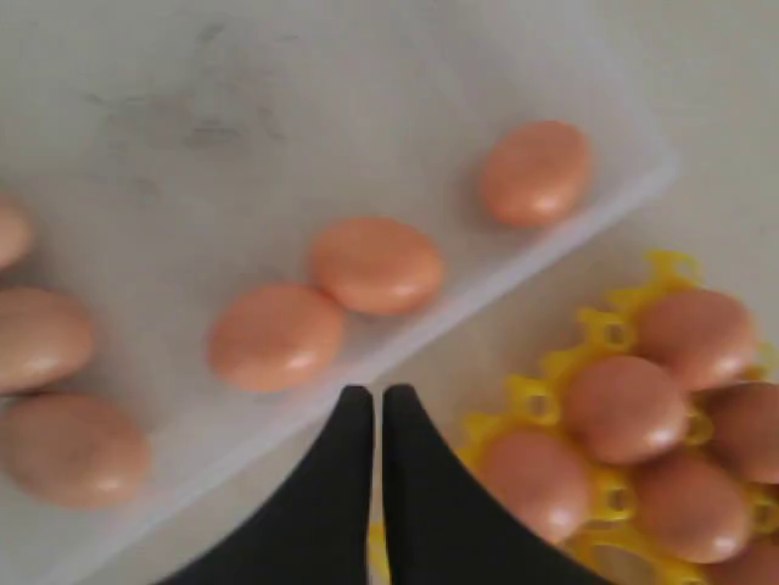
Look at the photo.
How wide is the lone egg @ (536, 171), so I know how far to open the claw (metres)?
About 0.050 metres across.
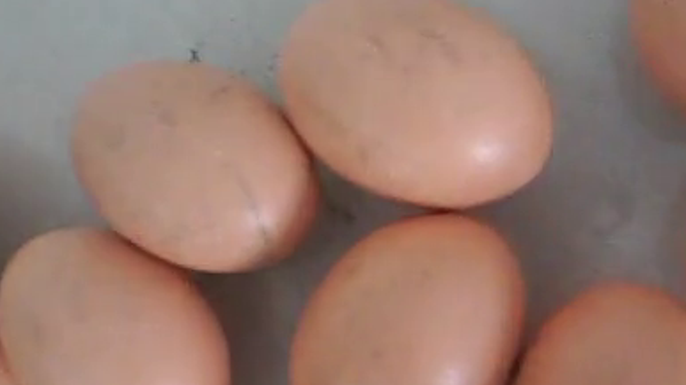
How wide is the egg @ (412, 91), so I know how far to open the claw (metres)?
About 0.041 metres across.
